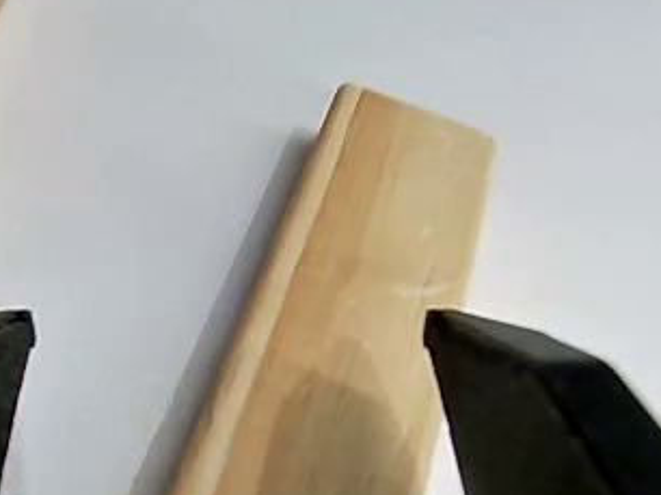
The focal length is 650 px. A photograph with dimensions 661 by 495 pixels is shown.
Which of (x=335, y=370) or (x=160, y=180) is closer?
(x=335, y=370)

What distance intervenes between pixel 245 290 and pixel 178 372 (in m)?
0.023

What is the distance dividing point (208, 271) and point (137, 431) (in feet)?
0.121

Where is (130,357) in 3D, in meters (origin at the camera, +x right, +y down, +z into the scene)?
(-0.038, 0.021, 0.122)

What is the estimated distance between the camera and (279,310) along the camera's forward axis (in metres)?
0.116

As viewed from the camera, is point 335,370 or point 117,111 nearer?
point 335,370

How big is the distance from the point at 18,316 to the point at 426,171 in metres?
0.085

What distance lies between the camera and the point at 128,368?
0.120 m

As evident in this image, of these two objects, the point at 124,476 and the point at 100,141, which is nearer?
the point at 124,476

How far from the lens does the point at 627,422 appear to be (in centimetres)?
6.6

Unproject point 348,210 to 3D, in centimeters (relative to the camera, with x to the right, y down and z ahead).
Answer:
(0.3, -0.7, 13.0)

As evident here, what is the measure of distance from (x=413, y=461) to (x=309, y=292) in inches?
1.33

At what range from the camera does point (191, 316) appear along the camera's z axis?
0.129 metres

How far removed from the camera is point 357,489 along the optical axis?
102mm

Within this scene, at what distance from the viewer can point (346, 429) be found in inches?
4.21

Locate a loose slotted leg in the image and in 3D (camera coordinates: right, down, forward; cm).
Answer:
(309,485), at (-0.3, 3.7, 10.1)

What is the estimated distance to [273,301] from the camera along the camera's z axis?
11.7 centimetres

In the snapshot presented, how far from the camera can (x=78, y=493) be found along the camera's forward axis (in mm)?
106
